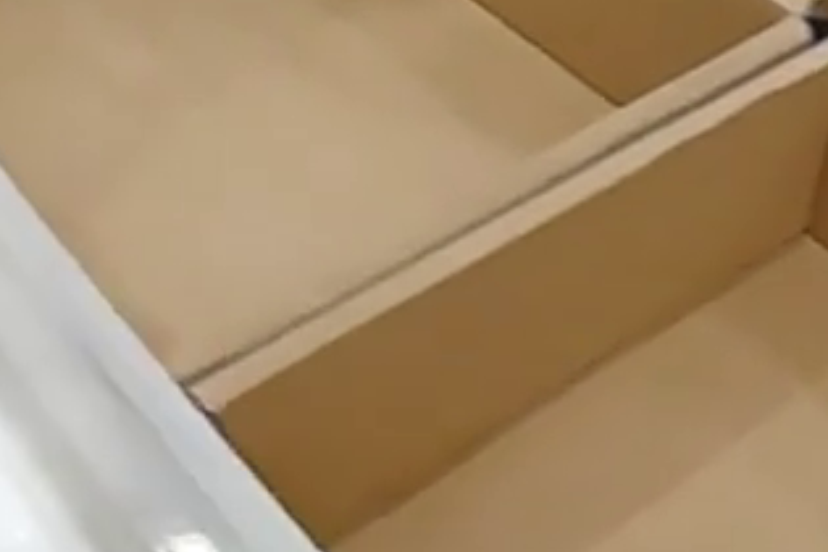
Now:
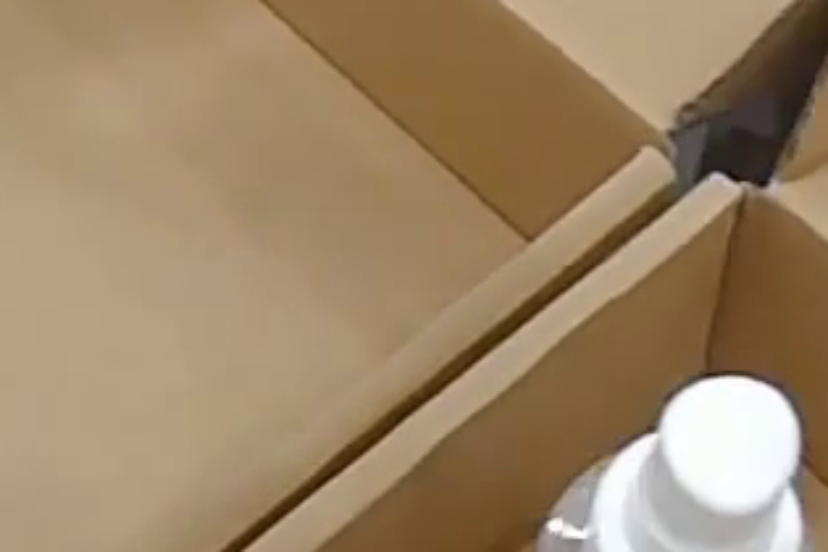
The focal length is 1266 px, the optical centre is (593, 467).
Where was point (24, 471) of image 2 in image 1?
[298, 253]
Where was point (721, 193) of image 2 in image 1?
out of view
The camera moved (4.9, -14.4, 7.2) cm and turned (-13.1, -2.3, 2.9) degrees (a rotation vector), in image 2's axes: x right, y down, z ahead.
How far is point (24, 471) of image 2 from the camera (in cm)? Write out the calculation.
Match in image 1: (298, 253)
Lens distortion: small
Corrected for the turn = (298, 253) rotated by (13.1, 2.3, -2.9) degrees = (315, -43)
Shift in y = -43 - 471 = -514 px
Pixels from centre = -43 - 467 = -510 px
Depth = (focal length × move down - pixels from centre × move ahead) / shift = (1266 × (-14.4) - (-510) × 7.2) / (-514) = (-18230.4 - (-3672)) / (-514) = -14558.4 / (-514) = 28.3 cm
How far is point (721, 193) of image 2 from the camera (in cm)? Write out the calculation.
Match in image 1: out of view, so can't triangulate
Estimated depth ≈ 23.3 cm
